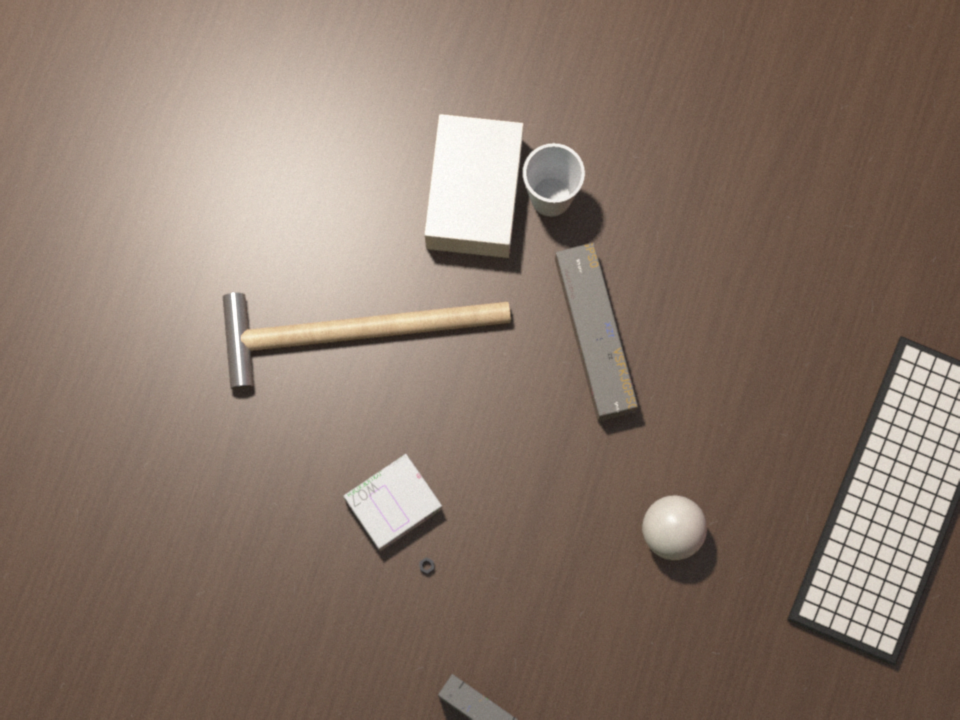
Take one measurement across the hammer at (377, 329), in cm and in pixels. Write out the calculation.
Actual span ≈ 32.9 cm
Opposite edges: (226, 342), (509, 318)
Apparent span = sqrt((509 - 226)^2 + (342 - 318)^2) = 284 px
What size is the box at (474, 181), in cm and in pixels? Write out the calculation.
Actual span ≈ 15.6 cm
Opposite edges: (466, 252), (481, 119)
Apparent span = sqrt((481 - 466)^2 + (252 - 119)^2) = 134 px
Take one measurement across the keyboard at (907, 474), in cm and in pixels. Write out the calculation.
Actual span ≈ 35.7 cm
Opposite edges: (841, 642), (954, 358)
Apparent span = sqrt((954 - 841)^2 + (642 - 358)^2) = 306 px
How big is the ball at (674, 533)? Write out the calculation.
Actual span ≈ 7.0 cm
Opposite edges: (674, 496), (674, 559)
Apparent span = 559 - 496 = 63 px
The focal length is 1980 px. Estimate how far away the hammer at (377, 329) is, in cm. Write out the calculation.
Distance = focal length * actual span / apparent span = 1980 * 32.9 / 284 = 229.4 cm
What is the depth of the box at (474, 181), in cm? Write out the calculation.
Distance = focal length * actual span / apparent span = 1980 * 15.6 / 134 = 230.5 cm
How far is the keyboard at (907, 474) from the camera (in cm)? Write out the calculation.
Distance = focal length * actual span / apparent span = 1980 * 35.7 / 306 = 231.0 cm
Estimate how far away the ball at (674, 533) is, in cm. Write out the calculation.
Distance = focal length * actual span / apparent span = 1980 * 7.0 / 63 = 220.0 cm
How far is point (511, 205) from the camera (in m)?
2.28
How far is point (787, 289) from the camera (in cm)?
232.5
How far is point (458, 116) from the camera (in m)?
2.31
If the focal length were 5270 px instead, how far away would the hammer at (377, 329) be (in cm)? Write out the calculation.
Distance = focal length * actual span / apparent span = 5270 * 32.9 / 284 = 610.5 cm
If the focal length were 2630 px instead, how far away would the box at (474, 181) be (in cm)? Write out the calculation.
Distance = focal length * actual span / apparent span = 2630 * 15.6 / 134 = 306.2 cm
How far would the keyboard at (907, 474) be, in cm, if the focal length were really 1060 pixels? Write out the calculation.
Distance = focal length * actual span / apparent span = 1060 * 35.7 / 306 = 123.7 cm
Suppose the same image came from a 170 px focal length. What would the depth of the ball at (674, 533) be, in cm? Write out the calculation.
Distance = focal length * actual span / apparent span = 170 * 7.0 / 63 = 18.9 cm
